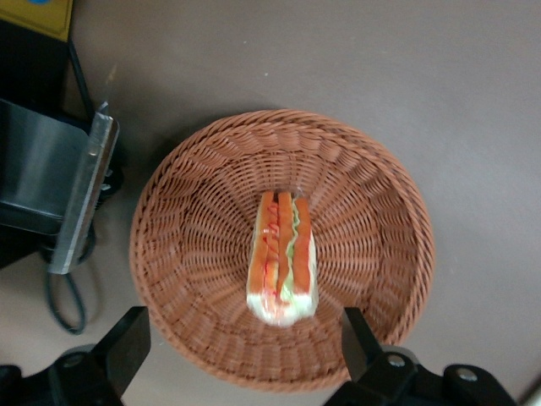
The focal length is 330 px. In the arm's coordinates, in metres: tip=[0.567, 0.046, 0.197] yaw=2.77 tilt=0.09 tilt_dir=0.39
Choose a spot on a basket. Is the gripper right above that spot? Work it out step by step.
Basket: at (195, 220)
Spot straight below the gripper: (265, 240)
Error right in the image: about -0.081 m
Error up in the image: about -0.004 m
Image right, in the arm's axes = (cos(yaw), sin(yaw)) = (cos(2.77), sin(2.77)) = (-0.932, 0.363)
Image up, in the arm's axes = (-sin(yaw), cos(yaw)) = (-0.363, -0.932)
Move = error right * image right + error up * image up = -0.081 * (-0.932, 0.363) + (-0.004) * (-0.363, -0.932) = (0.077, -0.026) m
Goal = tip + move = (0.567, 0.046) + (0.077, -0.026) = (0.644, 0.020) m
Length of the move = sqrt(0.077^2 + (-0.026)^2) = 0.081 m
Lined up (within 0.02 m)? 0.081 >= 0.02, so no
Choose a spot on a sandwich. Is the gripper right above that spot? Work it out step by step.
Sandwich: at (283, 255)
Spot straight below the gripper: (265, 240)
Error right in the image: about 0.015 m
Error up in the image: about -0.008 m
Image right, in the arm's axes = (cos(yaw), sin(yaw)) = (cos(2.77), sin(2.77)) = (-0.932, 0.363)
Image up, in the arm's axes = (-sin(yaw), cos(yaw)) = (-0.363, -0.932)
Move = error right * image right + error up * image up = 0.015 * (-0.932, 0.363) + (-0.008) * (-0.363, -0.932) = (-0.011, 0.013) m
Goal = tip + move = (0.567, 0.046) + (-0.011, 0.013) = (0.556, 0.059) m
Length of the move = sqrt((-0.011)^2 + 0.013^2) = 0.017 m
Lined up (within 0.02 m)? 0.017 < 0.02, so yes
